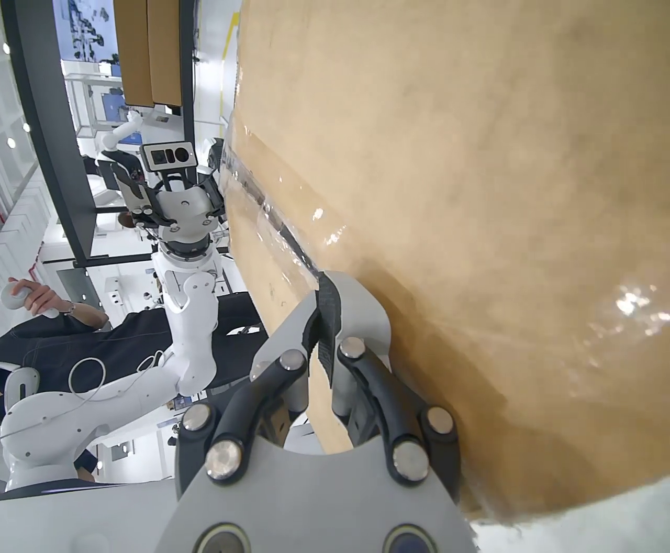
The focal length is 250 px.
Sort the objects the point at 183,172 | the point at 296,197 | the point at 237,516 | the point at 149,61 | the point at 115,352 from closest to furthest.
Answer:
the point at 237,516 < the point at 296,197 < the point at 183,172 < the point at 149,61 < the point at 115,352

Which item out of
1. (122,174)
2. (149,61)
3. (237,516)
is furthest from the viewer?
(149,61)

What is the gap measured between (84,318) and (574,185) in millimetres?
1077

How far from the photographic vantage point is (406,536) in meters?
0.045

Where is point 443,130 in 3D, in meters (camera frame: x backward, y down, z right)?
(-0.078, -0.045, 0.035)

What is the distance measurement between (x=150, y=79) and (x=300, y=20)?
612 millimetres

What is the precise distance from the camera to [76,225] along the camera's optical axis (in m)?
0.624

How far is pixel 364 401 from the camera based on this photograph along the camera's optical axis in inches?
2.89

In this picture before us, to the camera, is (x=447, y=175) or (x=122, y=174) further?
(x=122, y=174)

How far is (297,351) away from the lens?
8.4 centimetres

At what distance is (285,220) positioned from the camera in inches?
7.20

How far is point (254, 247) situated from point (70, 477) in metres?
0.457

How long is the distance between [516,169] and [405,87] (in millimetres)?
50

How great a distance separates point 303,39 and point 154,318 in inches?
37.08

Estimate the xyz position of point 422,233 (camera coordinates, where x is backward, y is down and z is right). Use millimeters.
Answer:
(-91, -14, 32)

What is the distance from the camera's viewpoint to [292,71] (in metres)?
0.145

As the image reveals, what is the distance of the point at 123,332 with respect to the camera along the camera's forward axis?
0.761 m

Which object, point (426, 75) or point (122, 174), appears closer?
point (426, 75)

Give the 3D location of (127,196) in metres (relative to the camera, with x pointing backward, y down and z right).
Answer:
(-0.236, -0.074, -0.198)

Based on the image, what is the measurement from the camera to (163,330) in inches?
31.16

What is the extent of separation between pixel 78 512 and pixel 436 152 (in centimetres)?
52.3

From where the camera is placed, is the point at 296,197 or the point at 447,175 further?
the point at 296,197

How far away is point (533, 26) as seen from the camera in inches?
2.06
